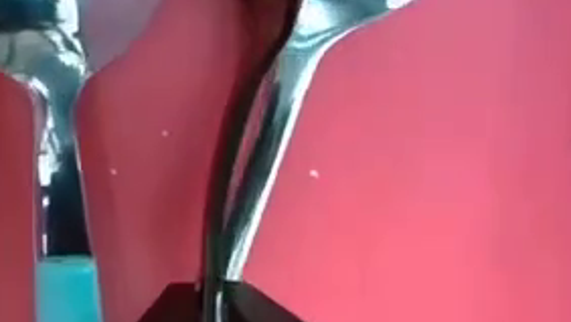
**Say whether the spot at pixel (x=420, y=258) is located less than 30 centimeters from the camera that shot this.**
yes

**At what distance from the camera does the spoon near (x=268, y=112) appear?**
11.4 centimeters

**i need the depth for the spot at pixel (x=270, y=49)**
11.2 centimeters

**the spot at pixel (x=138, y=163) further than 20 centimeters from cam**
no

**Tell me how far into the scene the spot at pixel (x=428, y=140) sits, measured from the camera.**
13.1 centimeters

